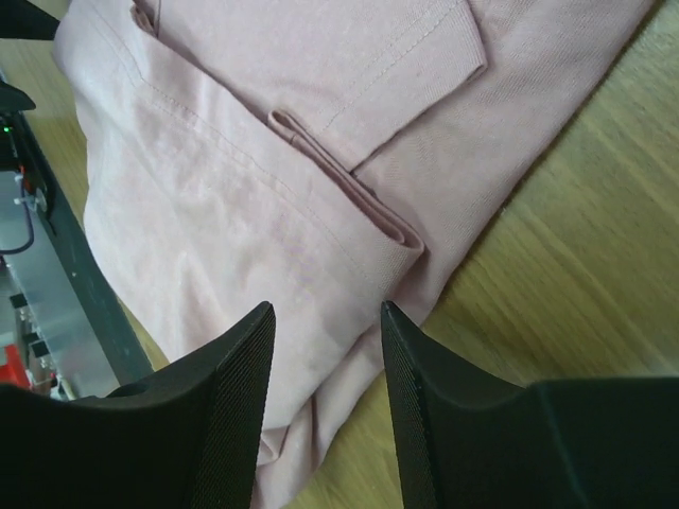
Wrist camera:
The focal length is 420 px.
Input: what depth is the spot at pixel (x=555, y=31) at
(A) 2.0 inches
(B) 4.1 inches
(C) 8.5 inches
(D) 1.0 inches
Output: B
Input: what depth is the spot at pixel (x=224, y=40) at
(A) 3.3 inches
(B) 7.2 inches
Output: B
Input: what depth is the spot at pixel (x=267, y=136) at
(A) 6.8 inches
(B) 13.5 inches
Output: A
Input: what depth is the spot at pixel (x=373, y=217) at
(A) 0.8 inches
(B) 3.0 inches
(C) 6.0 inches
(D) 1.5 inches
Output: C
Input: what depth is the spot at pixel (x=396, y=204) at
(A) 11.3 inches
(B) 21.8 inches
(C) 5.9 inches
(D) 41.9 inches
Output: C
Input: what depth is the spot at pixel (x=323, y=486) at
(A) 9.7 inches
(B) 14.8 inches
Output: A
